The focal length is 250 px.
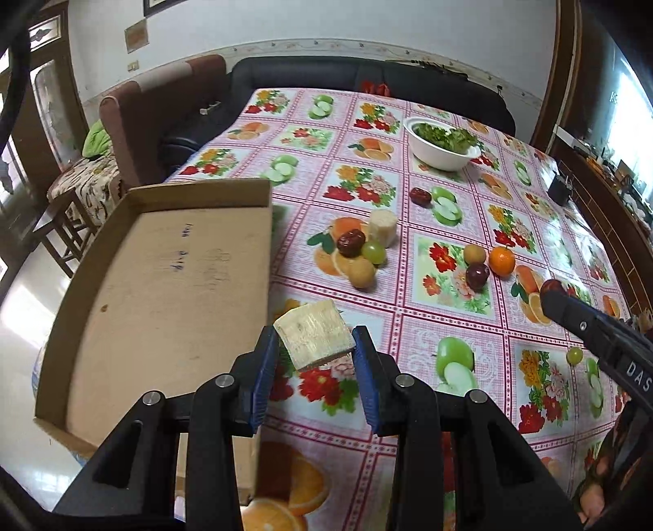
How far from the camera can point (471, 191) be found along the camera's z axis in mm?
343

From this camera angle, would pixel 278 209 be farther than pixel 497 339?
Yes

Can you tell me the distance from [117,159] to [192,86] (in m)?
0.628

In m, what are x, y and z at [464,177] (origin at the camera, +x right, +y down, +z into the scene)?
(0.267, -0.162, 0.369)

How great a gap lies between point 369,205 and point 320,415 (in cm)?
24.7

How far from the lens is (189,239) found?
255 millimetres

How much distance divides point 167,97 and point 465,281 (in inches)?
60.83

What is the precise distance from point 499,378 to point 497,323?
0.060m

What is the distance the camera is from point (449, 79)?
3.394ft

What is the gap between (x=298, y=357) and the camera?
4.16 inches

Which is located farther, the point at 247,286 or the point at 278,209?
the point at 278,209

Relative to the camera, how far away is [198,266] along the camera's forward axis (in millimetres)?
231

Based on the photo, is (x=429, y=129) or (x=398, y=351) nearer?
(x=398, y=351)

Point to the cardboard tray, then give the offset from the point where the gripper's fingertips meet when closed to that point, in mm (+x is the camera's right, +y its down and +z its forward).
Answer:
(162, 277), offset (-151, -25, 89)

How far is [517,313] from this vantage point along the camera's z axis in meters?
0.209

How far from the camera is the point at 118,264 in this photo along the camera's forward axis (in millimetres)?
226

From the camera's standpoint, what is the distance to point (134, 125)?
85.5cm

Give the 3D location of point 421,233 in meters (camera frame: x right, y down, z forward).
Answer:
(0.129, -0.042, 0.282)
